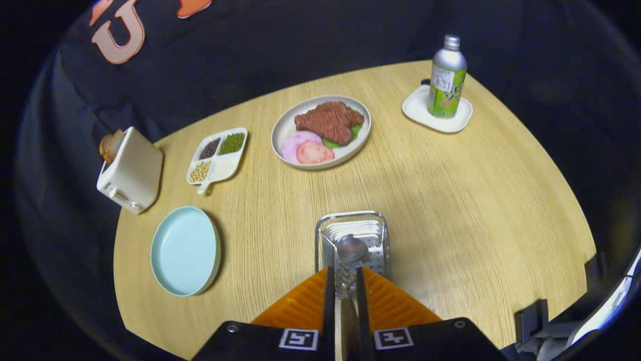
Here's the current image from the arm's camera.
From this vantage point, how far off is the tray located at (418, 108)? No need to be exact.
421 mm
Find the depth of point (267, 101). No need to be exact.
614 mm
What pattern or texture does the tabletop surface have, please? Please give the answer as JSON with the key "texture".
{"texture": "wood grain"}
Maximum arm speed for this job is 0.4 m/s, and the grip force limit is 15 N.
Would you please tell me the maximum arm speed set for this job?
0.4 m/s
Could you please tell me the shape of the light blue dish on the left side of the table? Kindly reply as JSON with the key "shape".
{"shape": "round"}
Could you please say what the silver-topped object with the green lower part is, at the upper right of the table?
It is a bottle with a silver cap and a green label.
